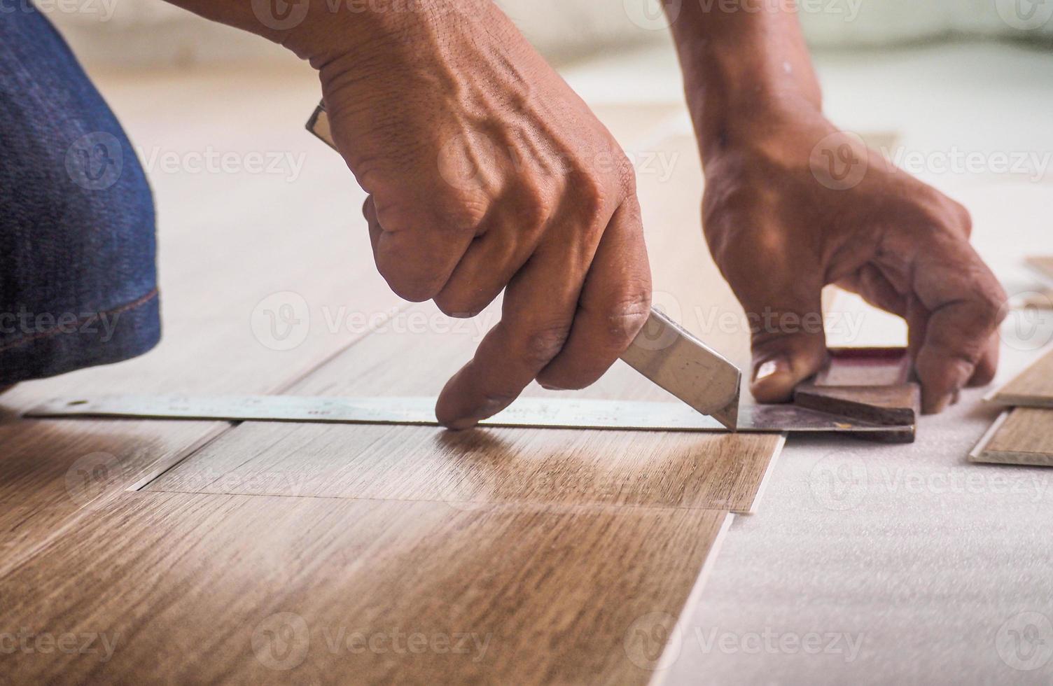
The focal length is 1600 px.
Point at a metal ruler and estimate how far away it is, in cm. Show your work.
Location: (422, 414)
Edge pixels: (24, 414), (883, 426)
Apparent size = √((883 - 24)² + (426 - 414)²) = 859 px
Physical size ≈ 31.0 cm
Distance from the camera = focal length × physical size / apparent size = 1600 × 31.0 / 859 = 57.7 cm
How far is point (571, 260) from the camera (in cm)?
48.6
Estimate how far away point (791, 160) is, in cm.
60.6
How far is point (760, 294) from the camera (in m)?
0.597
